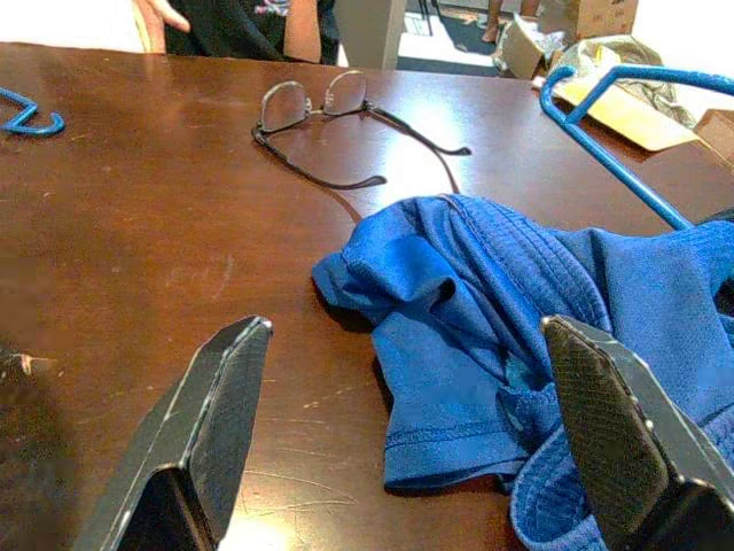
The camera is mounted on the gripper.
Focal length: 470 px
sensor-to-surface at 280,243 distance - 32.3 centimeters
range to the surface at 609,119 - 51.5 centimeters
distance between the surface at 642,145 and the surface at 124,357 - 51.2 centimeters
